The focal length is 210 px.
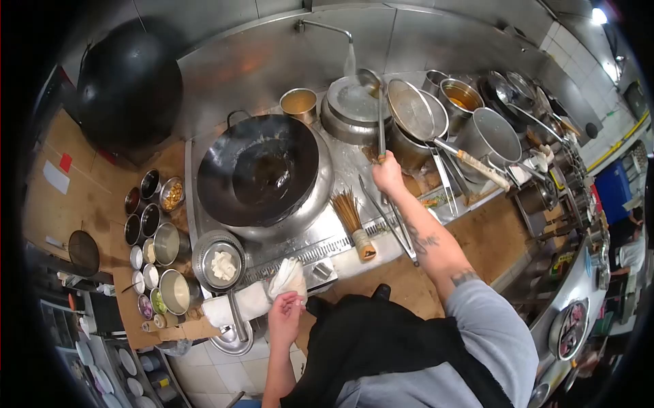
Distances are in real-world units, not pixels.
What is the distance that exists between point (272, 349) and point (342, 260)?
0.378 metres

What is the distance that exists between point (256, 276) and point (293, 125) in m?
0.582

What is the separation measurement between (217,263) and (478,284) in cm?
79.3

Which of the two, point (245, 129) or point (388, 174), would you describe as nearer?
point (388, 174)

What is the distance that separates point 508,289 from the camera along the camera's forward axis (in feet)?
4.094

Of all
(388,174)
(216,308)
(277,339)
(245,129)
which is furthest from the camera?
(245,129)

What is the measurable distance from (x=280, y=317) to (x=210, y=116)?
37.87 inches

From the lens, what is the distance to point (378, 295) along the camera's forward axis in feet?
4.283

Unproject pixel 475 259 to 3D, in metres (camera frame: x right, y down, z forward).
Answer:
(1.060, 0.460, 1.371)

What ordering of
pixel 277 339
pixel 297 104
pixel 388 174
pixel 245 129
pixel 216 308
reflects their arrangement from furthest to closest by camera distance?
pixel 297 104 → pixel 245 129 → pixel 216 308 → pixel 388 174 → pixel 277 339

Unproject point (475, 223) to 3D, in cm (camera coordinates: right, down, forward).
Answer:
(109.8, 18.5, 147.7)

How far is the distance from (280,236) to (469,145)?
2.684 ft

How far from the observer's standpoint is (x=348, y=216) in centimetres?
75.1

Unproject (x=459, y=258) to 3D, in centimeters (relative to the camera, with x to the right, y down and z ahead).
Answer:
(23.1, 11.4, 35.8)

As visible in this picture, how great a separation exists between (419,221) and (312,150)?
405 mm

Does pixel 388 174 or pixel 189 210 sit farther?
pixel 189 210

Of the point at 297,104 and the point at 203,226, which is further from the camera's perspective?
the point at 297,104

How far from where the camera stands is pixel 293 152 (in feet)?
2.348

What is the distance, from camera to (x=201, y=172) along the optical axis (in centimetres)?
60.8

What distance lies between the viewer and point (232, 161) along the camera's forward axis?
718 millimetres

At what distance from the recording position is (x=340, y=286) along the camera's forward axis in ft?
4.438

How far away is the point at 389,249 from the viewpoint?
0.695m

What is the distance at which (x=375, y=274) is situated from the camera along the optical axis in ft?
4.285
